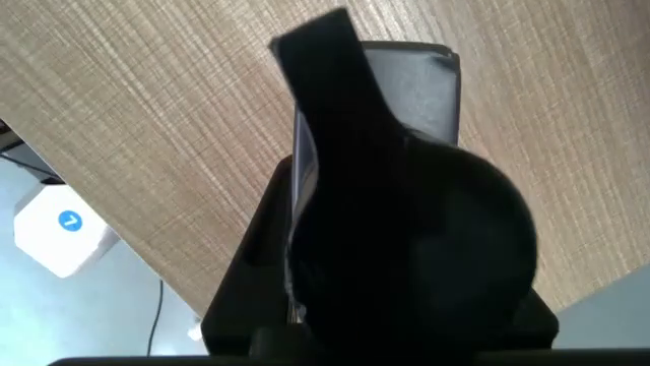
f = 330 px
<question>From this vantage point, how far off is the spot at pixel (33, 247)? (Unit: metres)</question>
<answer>~0.783 metres</answer>
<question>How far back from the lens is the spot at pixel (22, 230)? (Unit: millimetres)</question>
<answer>~775 millimetres</answer>
